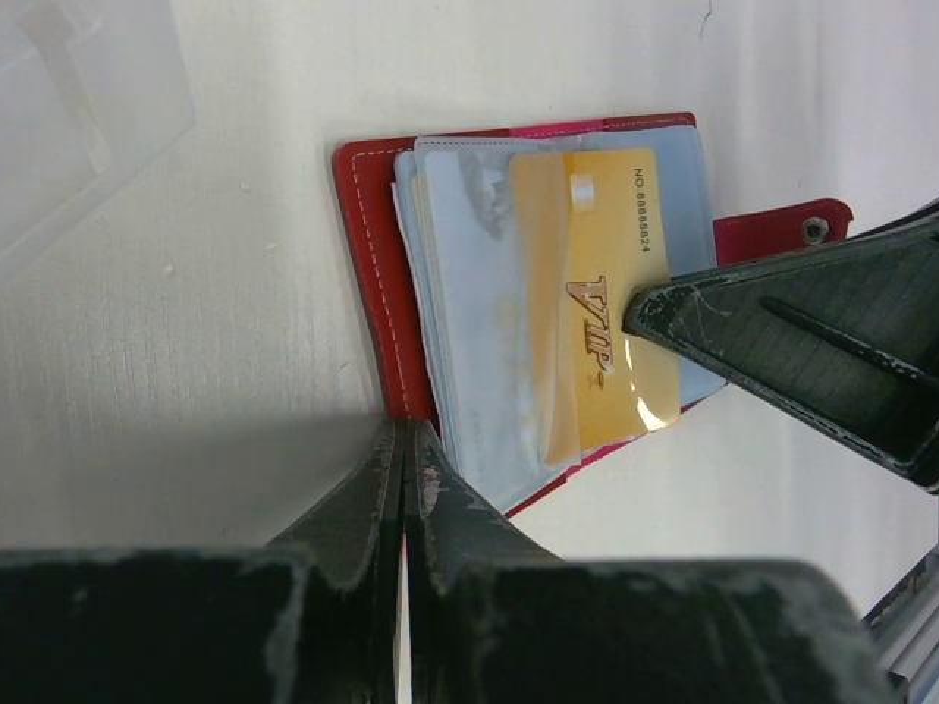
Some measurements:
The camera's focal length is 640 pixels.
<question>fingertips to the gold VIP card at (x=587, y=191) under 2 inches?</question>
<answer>no</answer>
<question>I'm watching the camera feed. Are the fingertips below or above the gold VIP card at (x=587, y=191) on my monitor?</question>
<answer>below</answer>
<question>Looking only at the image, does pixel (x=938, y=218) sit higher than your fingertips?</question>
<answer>yes</answer>
